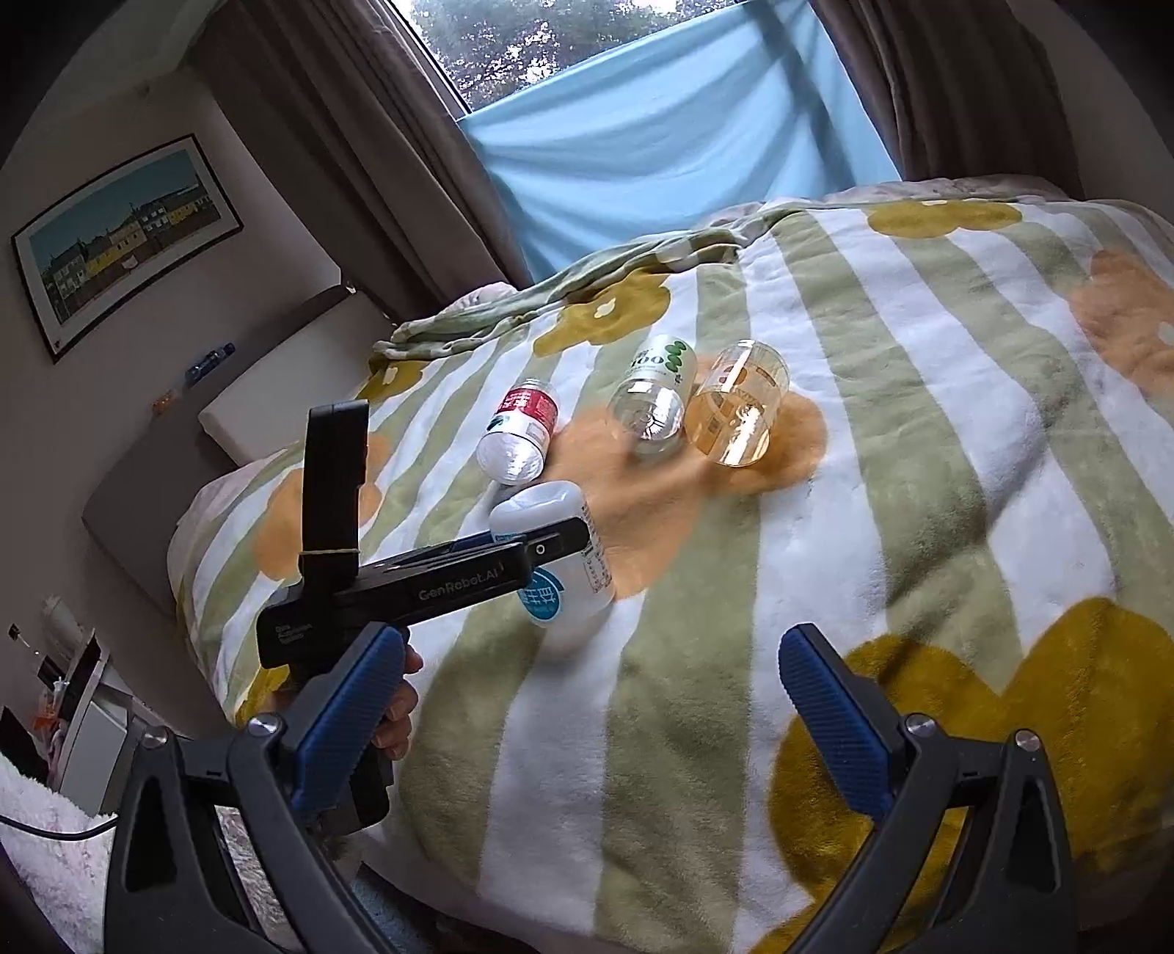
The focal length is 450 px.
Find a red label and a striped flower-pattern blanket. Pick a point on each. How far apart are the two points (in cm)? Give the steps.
Red label: pixel (532, 402), depth ≈ 44.9 cm
Striped flower-pattern blanket: pixel (960, 498), depth ≈ 18.5 cm
Gap across the image ≈ 27.9 cm
Depth gap = 44.9 - 18.5 = 26.4 cm
Distance = √(gap across the image² + depth gap²) = √(27.9² + 26.4²) = 38.4 cm
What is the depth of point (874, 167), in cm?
74.6
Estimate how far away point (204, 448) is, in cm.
77.0
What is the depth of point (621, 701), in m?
0.214
